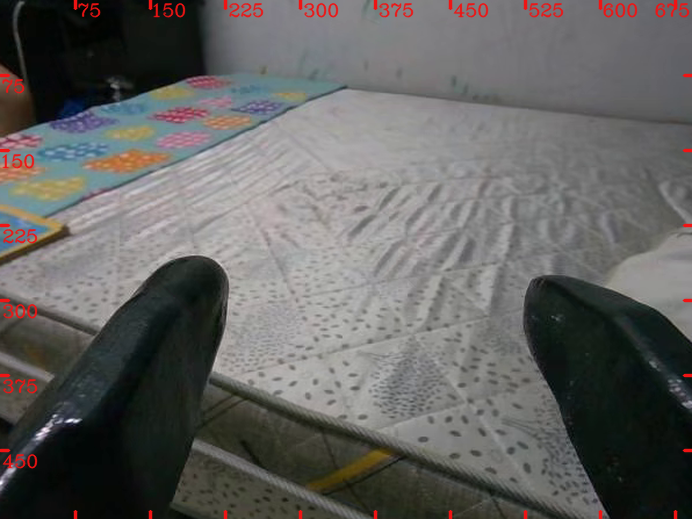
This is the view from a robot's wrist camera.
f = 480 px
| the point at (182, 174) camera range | 36.3 inches |
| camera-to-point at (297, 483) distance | 16.4 inches |
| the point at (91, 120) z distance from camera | 49.4 inches |
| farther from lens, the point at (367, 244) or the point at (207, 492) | The point at (367, 244) |
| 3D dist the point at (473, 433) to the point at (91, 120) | 50.2 inches |
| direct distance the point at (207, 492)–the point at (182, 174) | 24.4 inches |
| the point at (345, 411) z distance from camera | 16.5 inches |
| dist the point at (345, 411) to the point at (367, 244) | 12.2 inches |
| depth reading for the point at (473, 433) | 15.7 inches |
